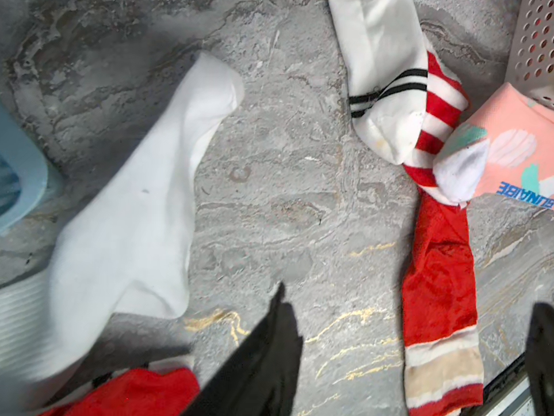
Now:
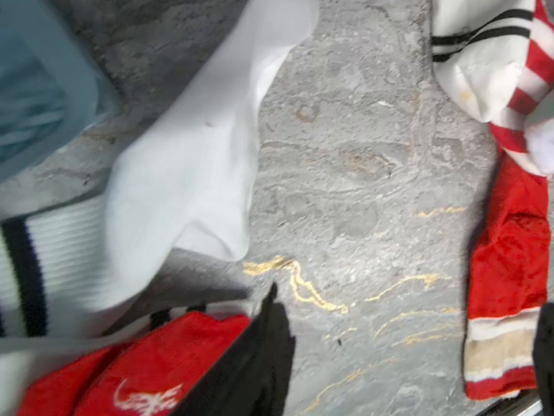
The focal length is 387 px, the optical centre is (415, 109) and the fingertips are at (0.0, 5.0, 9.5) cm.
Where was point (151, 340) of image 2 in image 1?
[93, 398]
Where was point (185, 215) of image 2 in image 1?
[126, 277]
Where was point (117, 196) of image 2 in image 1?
[61, 266]
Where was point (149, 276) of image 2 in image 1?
[92, 340]
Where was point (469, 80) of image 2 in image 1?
[380, 130]
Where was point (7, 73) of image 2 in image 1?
out of view
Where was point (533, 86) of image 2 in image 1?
[438, 129]
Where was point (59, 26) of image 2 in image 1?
[9, 122]
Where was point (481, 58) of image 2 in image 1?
[387, 111]
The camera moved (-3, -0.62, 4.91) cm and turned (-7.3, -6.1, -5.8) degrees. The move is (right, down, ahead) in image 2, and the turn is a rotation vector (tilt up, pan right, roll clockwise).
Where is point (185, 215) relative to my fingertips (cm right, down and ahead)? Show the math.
Match in image 1: (126, 277)
Lens distortion: small, but non-square pixels can throw off triangulation
Depth by eye ~ 19.0 cm
Right of the camera ~ -11.3 cm
Down from the camera ~ 4.9 cm
Offset = (right, down, depth) - fingertips = (-11.3, 4.9, 19.0) - (0.0, 5.0, 9.5) = (-11.3, -0.1, 9.5) cm
Is that point where the fingertips would close? no
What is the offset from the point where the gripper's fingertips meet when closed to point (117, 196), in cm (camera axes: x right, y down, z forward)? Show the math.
Match in image 1: (61, 266)
Lens distortion: small, but non-square pixels can throw off triangulation
Depth by eye ~ 17.5 cm
Right of the camera ~ -13.5 cm
Down from the camera ~ 3.7 cm
Offset = (right, down, depth) - fingertips = (-13.5, 3.7, 17.5) - (0.0, 5.0, 9.5) = (-13.5, -1.3, 8.0) cm
Is that point where the fingertips would close? no
